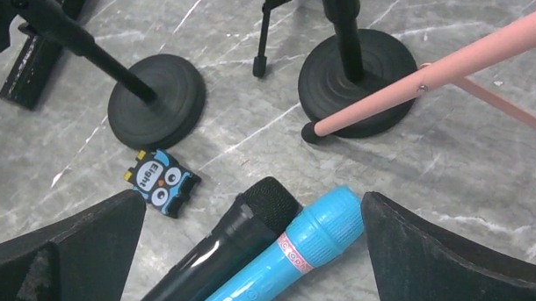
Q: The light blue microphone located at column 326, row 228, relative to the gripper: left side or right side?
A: I'd say right.
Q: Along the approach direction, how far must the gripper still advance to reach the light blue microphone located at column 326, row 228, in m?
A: The light blue microphone located at column 326, row 228: 0.059 m.
